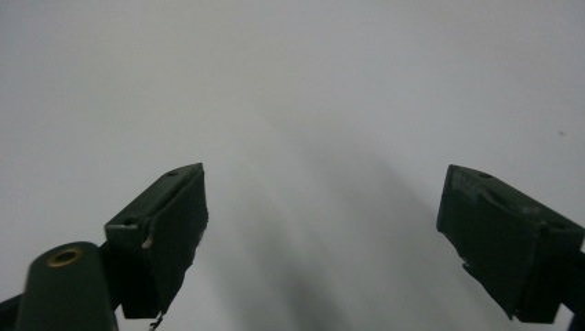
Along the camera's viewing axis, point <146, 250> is 2.5 inches out.
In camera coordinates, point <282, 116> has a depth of 7.7 inches.
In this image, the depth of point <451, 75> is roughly 8.3 inches.
